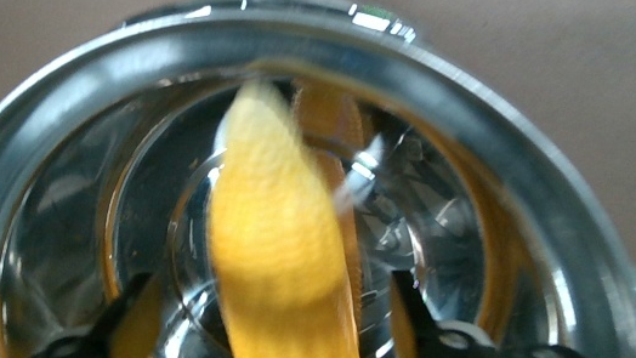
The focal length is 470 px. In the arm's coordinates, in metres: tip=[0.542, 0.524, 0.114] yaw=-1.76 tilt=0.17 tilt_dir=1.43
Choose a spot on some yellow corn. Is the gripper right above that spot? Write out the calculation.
Yellow corn: pixel (279, 245)
Spot straight below the gripper: (279, 275)
Offset right in the image ≈ 0.001 m
Offset up in the image ≈ 0.011 m
Image right, in the arm's axes = (cos(yaw), sin(yaw)) = (cos(-1.76), sin(-1.76)) = (-0.188, -0.982)
Image up, in the arm's axes = (-sin(yaw), cos(yaw)) = (0.982, -0.188)
Move = offset right × image right + offset up × image up = 0.001 × (-0.188, -0.982) + 0.011 × (0.982, -0.188) = (0.011, -0.003) m
Goal = tip + move = (0.542, 0.524) + (0.011, -0.003) = (0.553, 0.521) m
Length of the move = √(0.011² + (-0.003)²) = 0.011 m
Lined up (within 0.02 m)? 0.011 < 0.02, so yes
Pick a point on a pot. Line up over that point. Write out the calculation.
Pot: pixel (73, 81)
Spot straight below the gripper: (279, 275)
Offset right in the image ≈ -0.059 m
Offset up in the image ≈ 0.072 m
Image right, in the arm's axes = (cos(yaw), sin(yaw)) = (cos(-1.76), sin(-1.76)) = (-0.188, -0.982)
Image up, in the arm's axes = (-sin(yaw), cos(yaw)) = (0.982, -0.188)
Move = offset right × image right + offset up × image up = -0.059 × (-0.188, -0.982) + 0.072 × (0.982, -0.188) = (0.082, 0.044) m
Goal = tip + move = (0.542, 0.524) + (0.082, 0.044) = (0.624, 0.568) m
Length of the move = √(0.082² + 0.044²) = 0.093 m
Already lined up (within 0.02 m)? 0.093 ≥ 0.02, so no
